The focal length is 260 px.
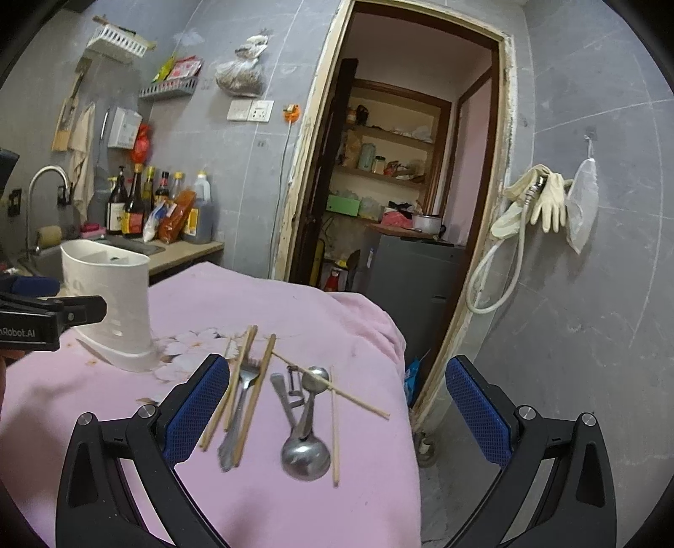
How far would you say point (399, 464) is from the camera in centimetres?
19.8

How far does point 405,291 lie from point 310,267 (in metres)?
0.747

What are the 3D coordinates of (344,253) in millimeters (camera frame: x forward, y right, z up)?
(2205, 89, 240)

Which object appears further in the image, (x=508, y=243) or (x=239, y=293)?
(x=508, y=243)

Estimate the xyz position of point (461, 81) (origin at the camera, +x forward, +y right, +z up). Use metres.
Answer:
(1.459, 1.046, 1.642)

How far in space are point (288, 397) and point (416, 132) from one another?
2.207 meters

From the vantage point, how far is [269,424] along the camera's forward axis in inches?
8.95

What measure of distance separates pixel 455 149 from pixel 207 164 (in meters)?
1.741

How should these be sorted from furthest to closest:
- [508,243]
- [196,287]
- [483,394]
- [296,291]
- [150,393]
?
[508,243] → [296,291] → [196,287] → [150,393] → [483,394]

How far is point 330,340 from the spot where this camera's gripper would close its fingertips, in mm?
287

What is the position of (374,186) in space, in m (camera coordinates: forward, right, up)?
(2.052, 0.334, 0.788)

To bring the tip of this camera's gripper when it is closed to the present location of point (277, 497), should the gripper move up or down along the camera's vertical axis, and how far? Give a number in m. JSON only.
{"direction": "down", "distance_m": 0.136}

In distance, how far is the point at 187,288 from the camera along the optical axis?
46.7 centimetres

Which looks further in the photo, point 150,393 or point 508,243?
point 508,243

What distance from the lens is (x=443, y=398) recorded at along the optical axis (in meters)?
0.984

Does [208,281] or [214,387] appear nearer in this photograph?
[214,387]

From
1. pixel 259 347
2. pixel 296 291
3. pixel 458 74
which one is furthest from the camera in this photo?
pixel 458 74

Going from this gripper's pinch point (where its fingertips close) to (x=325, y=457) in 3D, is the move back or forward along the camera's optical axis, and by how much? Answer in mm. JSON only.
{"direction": "forward", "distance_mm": 60}

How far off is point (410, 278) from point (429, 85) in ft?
5.754

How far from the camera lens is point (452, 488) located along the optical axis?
0.681 m

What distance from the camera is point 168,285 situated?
0.454 meters

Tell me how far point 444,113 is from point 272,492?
95.03 inches

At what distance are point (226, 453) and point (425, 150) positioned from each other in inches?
91.56

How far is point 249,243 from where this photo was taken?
0.890 metres

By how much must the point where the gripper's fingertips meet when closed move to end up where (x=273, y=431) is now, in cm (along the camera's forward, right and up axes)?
(9.0, -6.1, -11.1)

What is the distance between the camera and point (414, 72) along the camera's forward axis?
1598 millimetres

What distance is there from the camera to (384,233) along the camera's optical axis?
123.6cm
